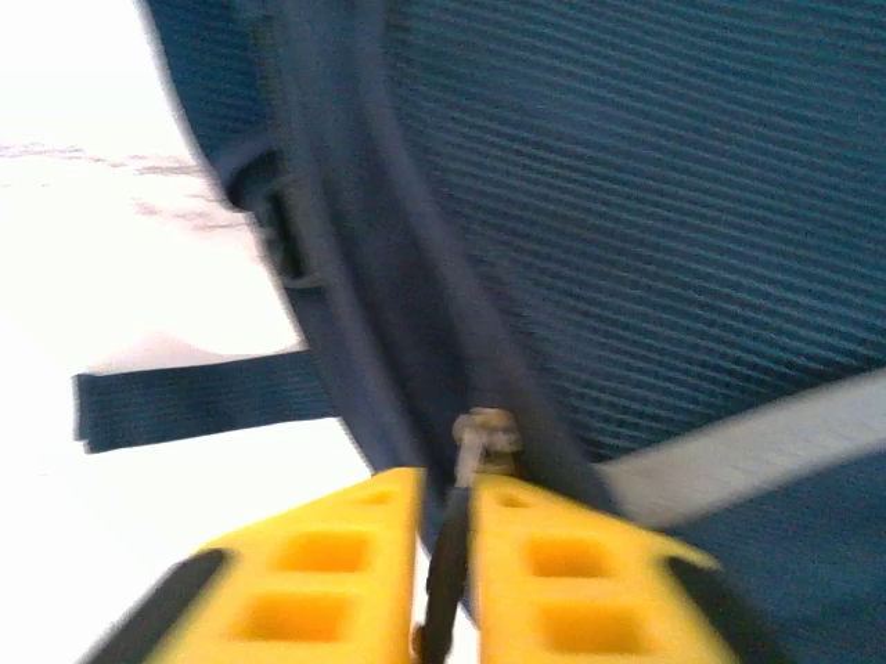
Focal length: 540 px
Measured only along the gripper's pointing direction, how far away from the fingertips is the navy fabric seen at (133, 408)?
3 inches
Looking at the image, does the navy fabric seen at (133, 408) sit to the right of the end effector? Answer yes or no.
no
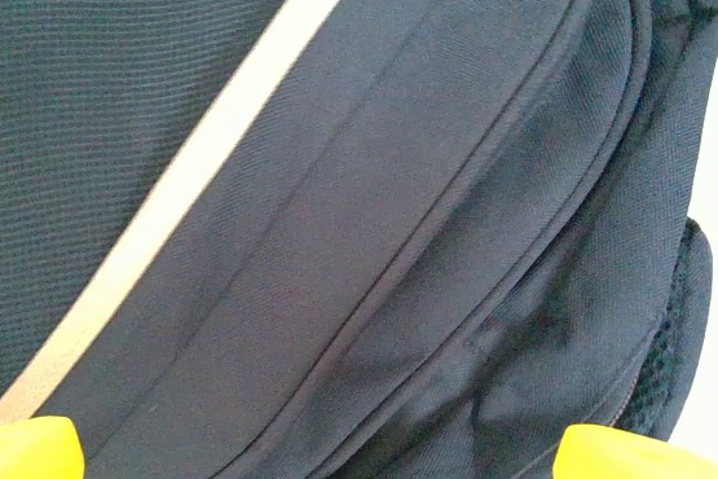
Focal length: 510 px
Looking at the image, does the bag seen at (440, 260) sit to the right of the end effector? Answer yes or no.
yes
